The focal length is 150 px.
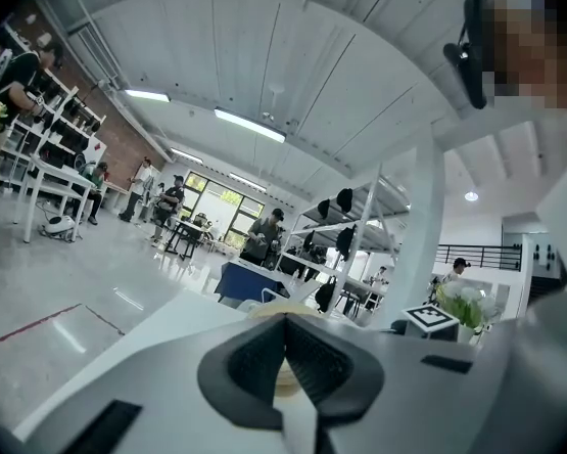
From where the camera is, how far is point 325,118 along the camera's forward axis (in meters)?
1.972

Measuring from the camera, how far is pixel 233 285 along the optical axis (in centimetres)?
164.6

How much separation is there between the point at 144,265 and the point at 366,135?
3868 millimetres

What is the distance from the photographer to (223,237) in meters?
4.344

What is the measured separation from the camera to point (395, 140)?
174.9cm

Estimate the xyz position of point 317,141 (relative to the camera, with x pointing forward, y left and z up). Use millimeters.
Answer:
(2501, -580, 1490)

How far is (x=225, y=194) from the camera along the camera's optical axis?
4475 millimetres

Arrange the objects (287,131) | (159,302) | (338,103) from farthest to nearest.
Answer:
(287,131) > (338,103) > (159,302)

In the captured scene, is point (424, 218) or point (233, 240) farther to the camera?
point (233, 240)

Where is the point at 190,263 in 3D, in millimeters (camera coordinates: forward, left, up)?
(2918, 1963, -743)

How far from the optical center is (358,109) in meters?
1.622

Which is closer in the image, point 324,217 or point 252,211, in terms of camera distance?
point 324,217

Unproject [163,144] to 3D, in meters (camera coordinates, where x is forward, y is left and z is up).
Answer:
(4.176, 3.999, 2.846)

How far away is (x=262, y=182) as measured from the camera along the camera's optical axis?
459.3 cm

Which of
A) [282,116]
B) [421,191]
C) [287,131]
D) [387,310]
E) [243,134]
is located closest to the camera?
[387,310]

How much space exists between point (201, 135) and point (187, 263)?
326.5cm

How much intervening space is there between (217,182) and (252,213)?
4.886ft

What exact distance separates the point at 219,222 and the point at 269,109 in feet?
10.663

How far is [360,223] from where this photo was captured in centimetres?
114.4

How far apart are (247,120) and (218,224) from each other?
10.118ft

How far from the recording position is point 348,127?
6.388 feet

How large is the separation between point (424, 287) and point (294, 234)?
2.117 metres

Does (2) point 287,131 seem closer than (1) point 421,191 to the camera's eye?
No
